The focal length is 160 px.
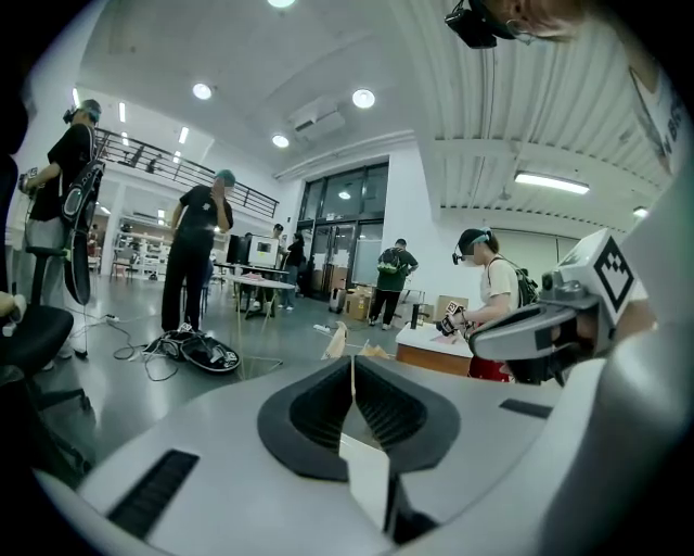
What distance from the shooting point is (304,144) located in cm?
470.1

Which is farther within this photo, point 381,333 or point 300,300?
point 300,300

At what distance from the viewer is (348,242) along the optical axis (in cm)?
467.2

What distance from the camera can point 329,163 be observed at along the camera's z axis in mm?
4813

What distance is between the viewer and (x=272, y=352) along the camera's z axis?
4.470 ft

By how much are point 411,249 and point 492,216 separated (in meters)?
1.905

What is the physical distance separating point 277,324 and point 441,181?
135.61 inches

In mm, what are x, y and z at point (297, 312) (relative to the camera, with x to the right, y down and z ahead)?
(-1003, 736, 3073)

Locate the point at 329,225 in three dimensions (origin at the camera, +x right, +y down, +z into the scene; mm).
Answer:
(-626, -1575, 5039)

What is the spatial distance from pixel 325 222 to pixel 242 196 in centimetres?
323.9

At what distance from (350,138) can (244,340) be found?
5661 mm

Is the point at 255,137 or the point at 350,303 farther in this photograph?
the point at 255,137

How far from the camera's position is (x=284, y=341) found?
1.657 m

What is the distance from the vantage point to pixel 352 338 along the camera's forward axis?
215.4cm

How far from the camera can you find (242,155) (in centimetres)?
455.8

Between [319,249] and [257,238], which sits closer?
[257,238]

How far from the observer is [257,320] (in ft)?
6.987

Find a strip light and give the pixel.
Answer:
[552, 181]
